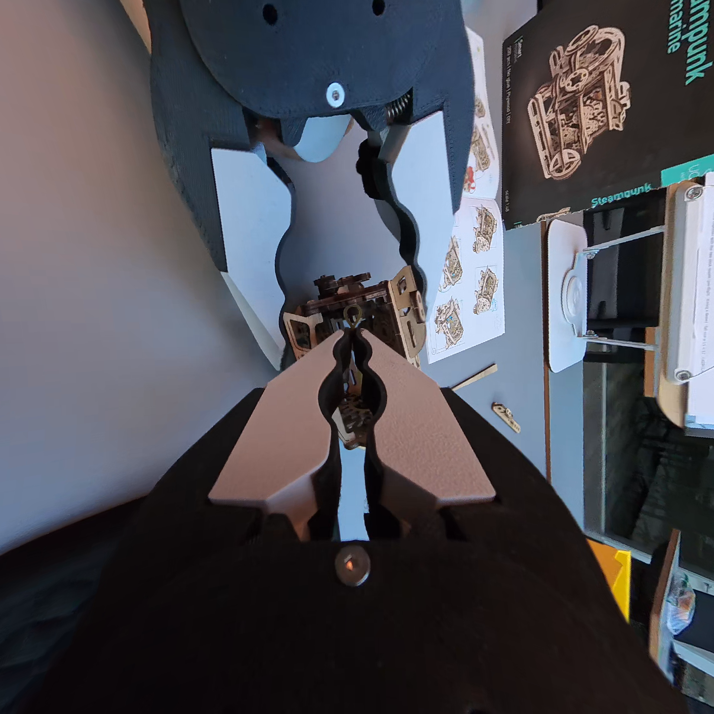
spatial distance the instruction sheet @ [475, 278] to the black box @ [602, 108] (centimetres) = 17
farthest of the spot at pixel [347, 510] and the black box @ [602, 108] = black box @ [602, 108]
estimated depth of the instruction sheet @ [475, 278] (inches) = 12
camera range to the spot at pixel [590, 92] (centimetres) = 27
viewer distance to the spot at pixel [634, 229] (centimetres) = 110
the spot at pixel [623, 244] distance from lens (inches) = 43
